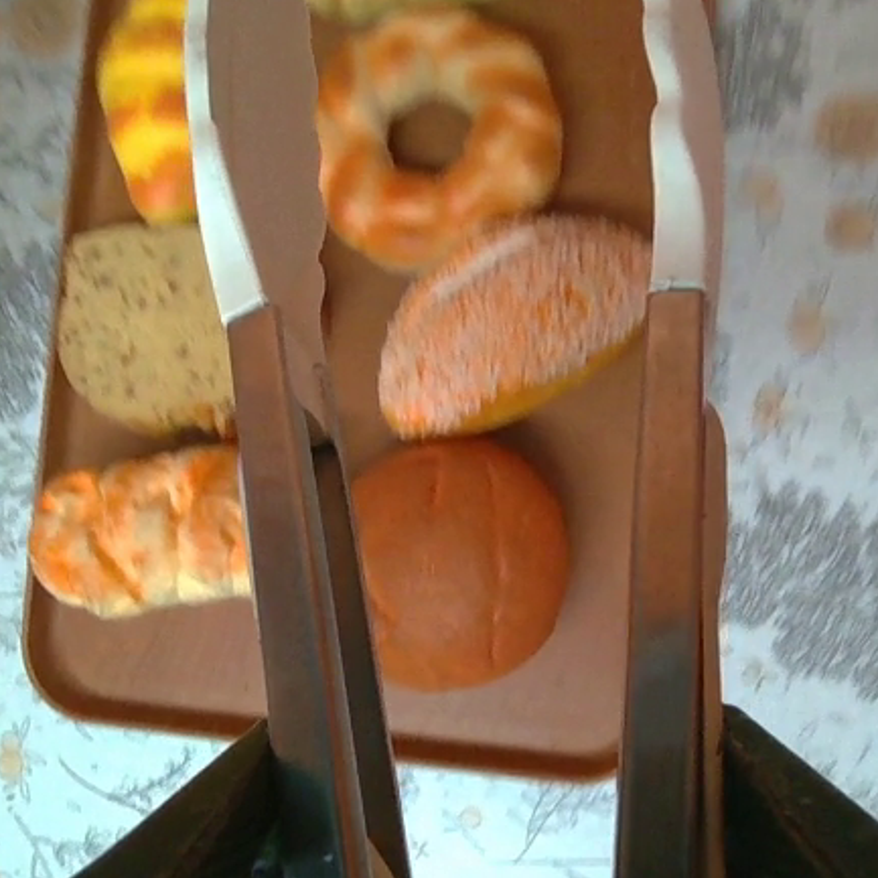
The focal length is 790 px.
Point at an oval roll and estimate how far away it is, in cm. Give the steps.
Location: (509, 325)
Opposite edges: (380, 398), (642, 236)
Apparent size = √((642 - 380)² + (398 - 236)²) = 308 px
True size ≈ 11.2 cm
Depth = focal length × true size / apparent size = 790 × 11.2 / 308 = 28.7 cm
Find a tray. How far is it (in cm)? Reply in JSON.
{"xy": [522, 753], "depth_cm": 30.7}
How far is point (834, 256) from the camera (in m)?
0.305
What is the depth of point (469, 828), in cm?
31.2
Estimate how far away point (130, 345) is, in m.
0.318
